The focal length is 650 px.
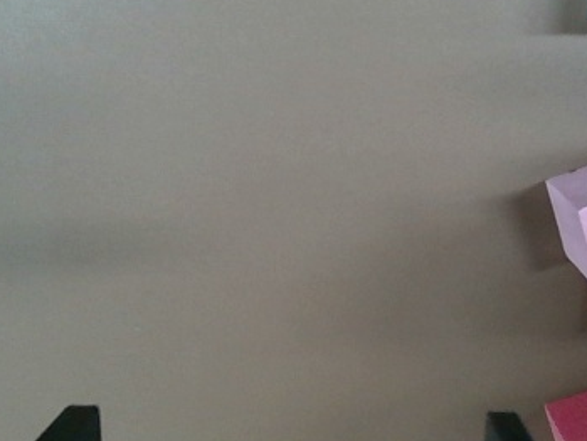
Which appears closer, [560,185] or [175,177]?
[560,185]

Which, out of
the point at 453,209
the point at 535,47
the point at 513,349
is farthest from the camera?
the point at 513,349

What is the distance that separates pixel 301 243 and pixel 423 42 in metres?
0.16

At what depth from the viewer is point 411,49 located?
1.354 ft

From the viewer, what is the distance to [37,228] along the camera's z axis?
0.47 meters

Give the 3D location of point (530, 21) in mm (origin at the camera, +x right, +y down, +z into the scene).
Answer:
(152, -127, 403)

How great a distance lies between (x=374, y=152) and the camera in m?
0.44

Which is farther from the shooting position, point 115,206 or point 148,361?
point 148,361

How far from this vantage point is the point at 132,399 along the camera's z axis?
1.662 feet

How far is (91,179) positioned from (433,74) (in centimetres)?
24.0

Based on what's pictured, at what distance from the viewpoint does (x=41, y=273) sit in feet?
1.56

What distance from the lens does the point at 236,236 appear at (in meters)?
0.46

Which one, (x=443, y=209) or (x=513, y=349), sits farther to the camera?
(x=513, y=349)

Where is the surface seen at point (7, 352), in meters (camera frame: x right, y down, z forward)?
(-0.211, 0.097, 0.498)

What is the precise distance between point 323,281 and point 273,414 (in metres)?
0.12

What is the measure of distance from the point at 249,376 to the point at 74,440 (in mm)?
361

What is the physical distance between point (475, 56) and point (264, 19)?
137 mm

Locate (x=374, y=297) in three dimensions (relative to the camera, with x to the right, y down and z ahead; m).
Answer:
(0.059, 0.055, 0.470)

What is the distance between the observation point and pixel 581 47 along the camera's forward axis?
40.7cm

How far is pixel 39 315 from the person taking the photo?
1.598ft

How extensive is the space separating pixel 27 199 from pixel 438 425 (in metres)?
0.34

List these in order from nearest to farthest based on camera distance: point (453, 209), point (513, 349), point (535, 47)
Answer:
point (535, 47) < point (453, 209) < point (513, 349)

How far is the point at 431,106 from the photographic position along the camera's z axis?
42.4 centimetres
